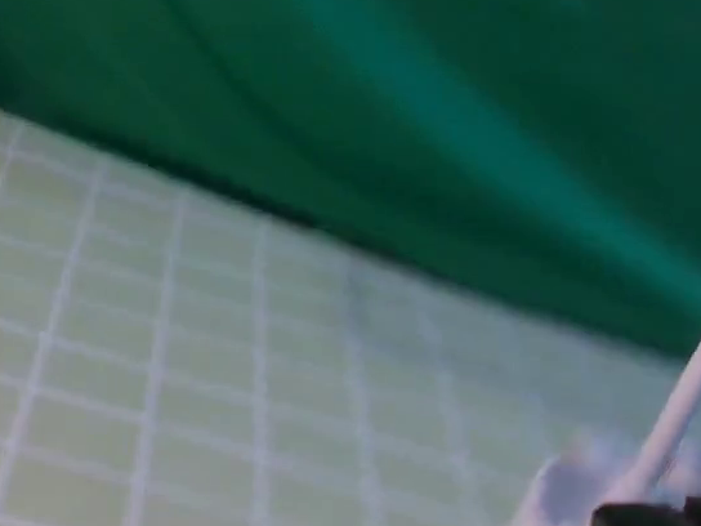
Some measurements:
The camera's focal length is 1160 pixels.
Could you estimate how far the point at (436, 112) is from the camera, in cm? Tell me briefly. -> The point at (436, 112) is at a depth of 64.4 cm.
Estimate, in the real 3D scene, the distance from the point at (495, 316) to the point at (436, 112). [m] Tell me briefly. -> From the point at (495, 316) to the point at (436, 112) it is 0.120 m.
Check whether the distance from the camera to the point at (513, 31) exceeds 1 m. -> no
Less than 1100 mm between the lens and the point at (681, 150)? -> yes
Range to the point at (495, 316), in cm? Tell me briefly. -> Relative to the camera, the point at (495, 316) sits at a depth of 66.9 cm.
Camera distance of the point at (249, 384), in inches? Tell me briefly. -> The point at (249, 384) lies at roughly 20.0 in from the camera.
